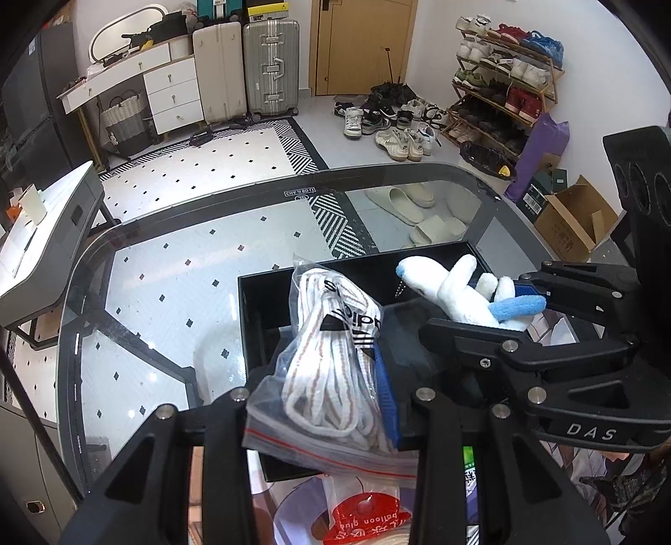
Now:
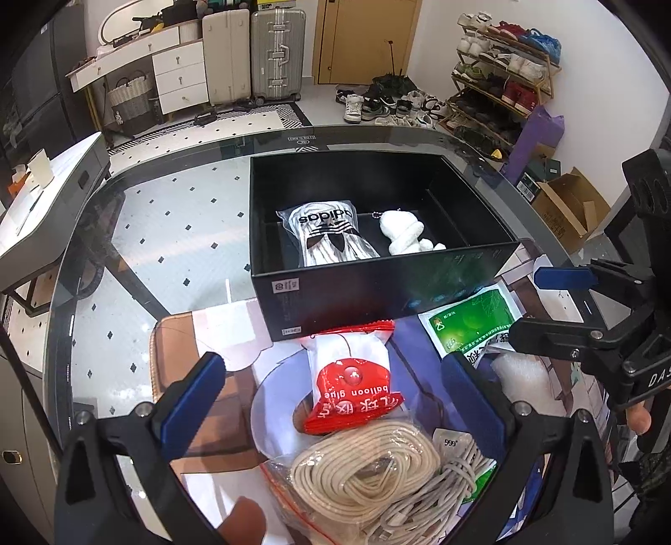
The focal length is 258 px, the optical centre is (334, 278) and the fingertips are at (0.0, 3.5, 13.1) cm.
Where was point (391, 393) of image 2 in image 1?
[399, 516]
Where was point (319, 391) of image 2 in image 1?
[335, 520]
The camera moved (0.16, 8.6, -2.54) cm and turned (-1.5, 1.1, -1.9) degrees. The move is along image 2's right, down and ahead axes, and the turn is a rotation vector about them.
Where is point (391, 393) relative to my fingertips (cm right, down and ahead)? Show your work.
In image 1: (399, 516)
Lens distortion: too large to triangulate
Estimated depth ≈ 14.1 cm
Right of the camera ≈ 3.4 cm
Down from the camera ≈ 6.9 cm
From the fingertips = (right, down, depth) - fingertips = (3.4, 6.9, 14.1) - (0.0, 3.5, 13.1) = (3.4, 3.4, 1.0) cm
Is that point where the fingertips would close? no
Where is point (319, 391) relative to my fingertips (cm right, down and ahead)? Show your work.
In image 1: (335, 520)
Lens distortion: too large to triangulate
Estimated depth ≈ 13.7 cm
Right of the camera ≈ -0.9 cm
Down from the camera ≈ 6.5 cm
From the fingertips = (right, down, depth) - fingertips = (-0.9, 6.5, 13.7) - (0.0, 3.5, 13.1) = (-0.9, 3.0, 0.6) cm
Is that point where the fingertips would close? no
